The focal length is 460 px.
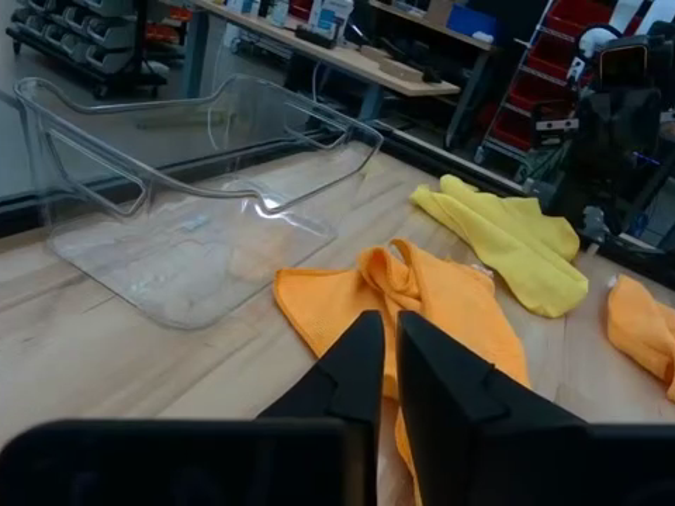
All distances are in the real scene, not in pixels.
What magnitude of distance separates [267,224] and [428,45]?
241.7cm

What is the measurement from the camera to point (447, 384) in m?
0.068

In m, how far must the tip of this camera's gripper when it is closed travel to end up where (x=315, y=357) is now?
0.199

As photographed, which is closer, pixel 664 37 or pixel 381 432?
pixel 381 432

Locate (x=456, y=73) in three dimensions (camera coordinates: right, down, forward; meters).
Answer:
(0.652, -0.981, 2.471)

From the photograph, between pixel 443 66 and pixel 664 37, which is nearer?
pixel 664 37

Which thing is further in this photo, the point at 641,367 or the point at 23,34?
the point at 23,34

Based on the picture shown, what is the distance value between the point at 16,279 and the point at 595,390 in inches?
16.82

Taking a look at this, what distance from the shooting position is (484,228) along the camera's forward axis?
1.744 feet

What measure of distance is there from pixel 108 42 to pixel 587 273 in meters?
2.859

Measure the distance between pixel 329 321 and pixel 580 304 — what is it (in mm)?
331

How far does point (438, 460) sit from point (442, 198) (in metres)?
0.524

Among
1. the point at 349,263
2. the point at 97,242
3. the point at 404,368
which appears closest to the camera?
the point at 404,368

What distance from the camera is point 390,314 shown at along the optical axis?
1.096 feet

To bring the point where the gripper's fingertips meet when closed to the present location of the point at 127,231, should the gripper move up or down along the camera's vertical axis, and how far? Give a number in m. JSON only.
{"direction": "up", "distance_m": 0.036}

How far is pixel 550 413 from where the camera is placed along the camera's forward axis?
59 millimetres

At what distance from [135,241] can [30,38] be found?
10.565ft

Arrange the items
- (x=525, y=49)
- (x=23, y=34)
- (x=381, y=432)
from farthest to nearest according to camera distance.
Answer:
(x=23, y=34), (x=525, y=49), (x=381, y=432)

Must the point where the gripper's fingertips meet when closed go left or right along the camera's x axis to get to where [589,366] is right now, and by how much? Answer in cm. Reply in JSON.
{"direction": "right", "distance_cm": 21.3}

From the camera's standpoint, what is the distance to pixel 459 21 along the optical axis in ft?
7.752

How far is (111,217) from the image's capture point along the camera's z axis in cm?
35.6

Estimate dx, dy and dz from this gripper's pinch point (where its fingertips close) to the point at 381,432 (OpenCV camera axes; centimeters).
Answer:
(1.2, 8.4, 15.3)

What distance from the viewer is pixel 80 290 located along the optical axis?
28.0 cm

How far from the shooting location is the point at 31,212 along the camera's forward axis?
1.063 feet

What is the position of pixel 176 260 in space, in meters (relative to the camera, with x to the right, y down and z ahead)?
(-0.116, 0.006, 0.334)

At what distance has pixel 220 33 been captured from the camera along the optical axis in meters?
2.873

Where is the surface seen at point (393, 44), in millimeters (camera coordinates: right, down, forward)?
(314, -1174, 2553)
